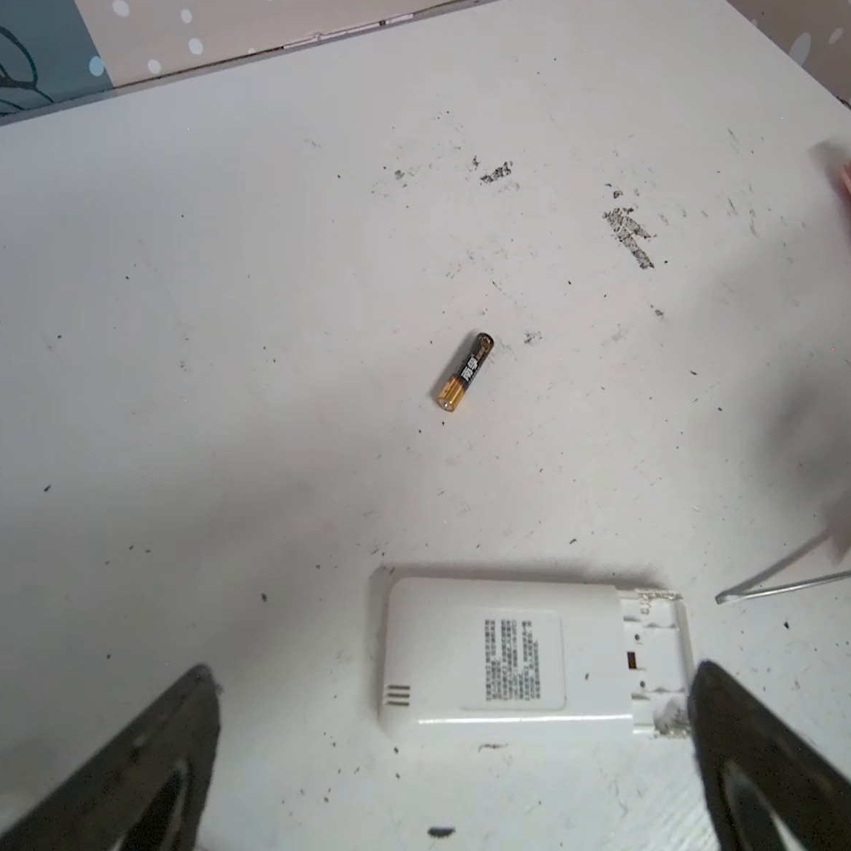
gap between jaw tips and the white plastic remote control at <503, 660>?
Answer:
about 100 millimetres
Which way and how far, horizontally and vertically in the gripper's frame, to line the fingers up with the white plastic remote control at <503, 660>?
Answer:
21 millimetres to the right, then 75 millimetres down
